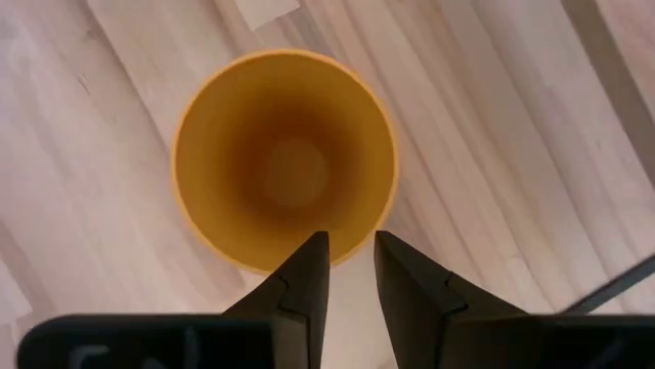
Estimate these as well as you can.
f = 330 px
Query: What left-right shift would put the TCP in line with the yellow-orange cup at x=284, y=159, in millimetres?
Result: 40 mm left.
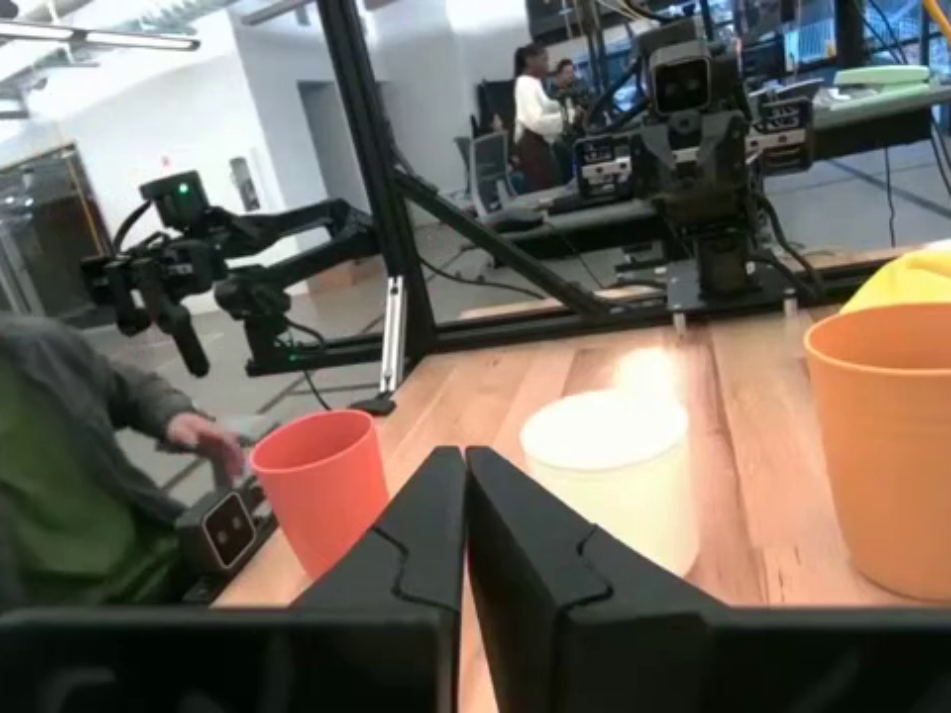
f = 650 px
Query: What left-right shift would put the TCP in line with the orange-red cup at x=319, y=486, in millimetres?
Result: 60 mm left.
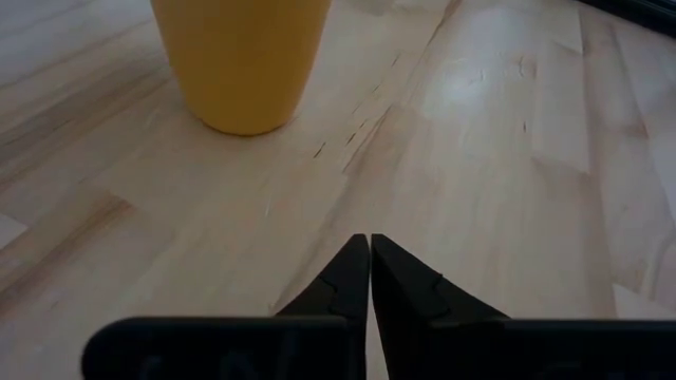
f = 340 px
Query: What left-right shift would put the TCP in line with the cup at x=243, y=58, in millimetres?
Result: 49 mm left.
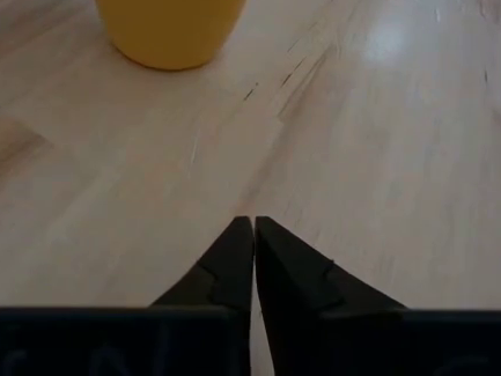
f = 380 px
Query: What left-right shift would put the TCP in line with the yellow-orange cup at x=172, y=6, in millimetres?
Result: 28 mm left.
